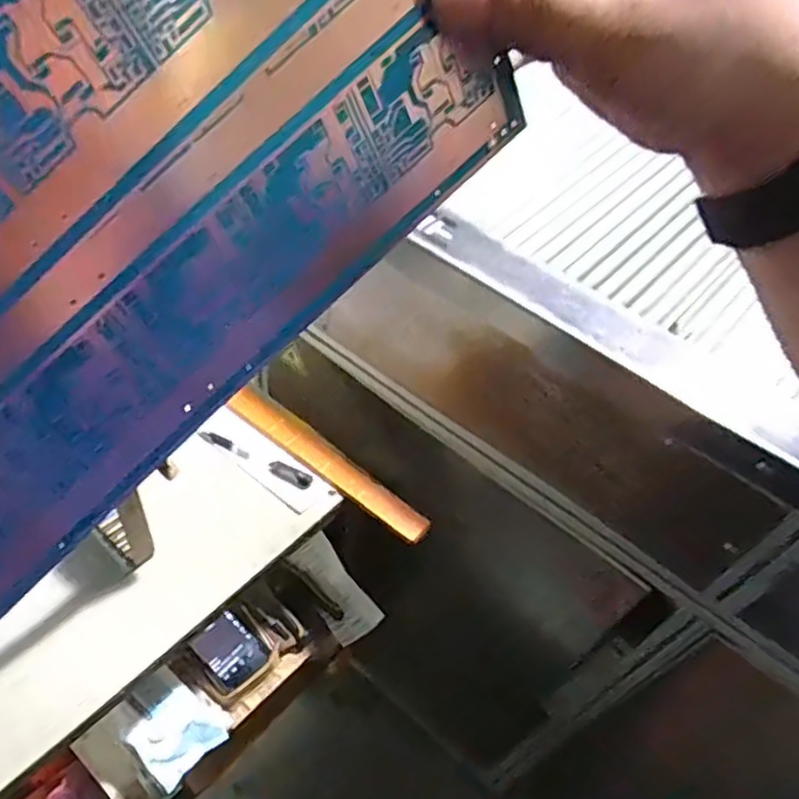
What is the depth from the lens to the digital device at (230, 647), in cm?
85.5
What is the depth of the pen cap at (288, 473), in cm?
75.7
